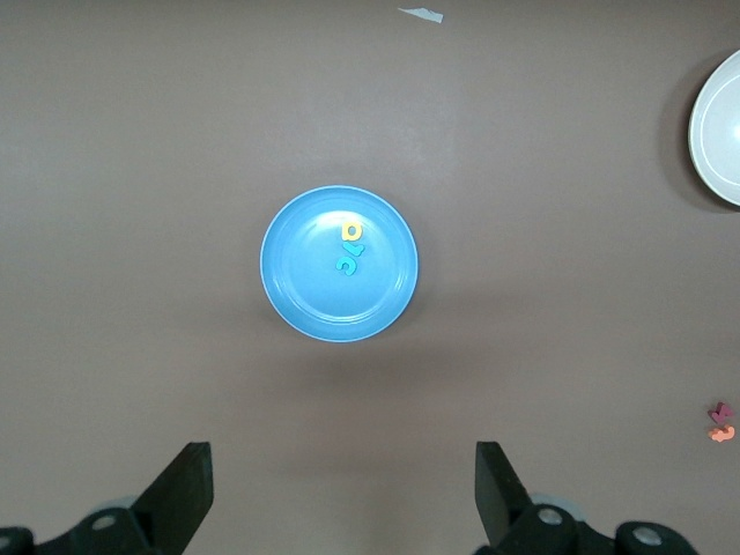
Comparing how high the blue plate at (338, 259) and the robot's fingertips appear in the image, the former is higher.
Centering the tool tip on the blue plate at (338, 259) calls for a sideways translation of 36 mm left.
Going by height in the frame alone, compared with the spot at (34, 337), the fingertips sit lower.
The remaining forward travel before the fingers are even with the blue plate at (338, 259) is 421 mm.
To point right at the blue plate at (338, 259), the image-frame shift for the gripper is up.
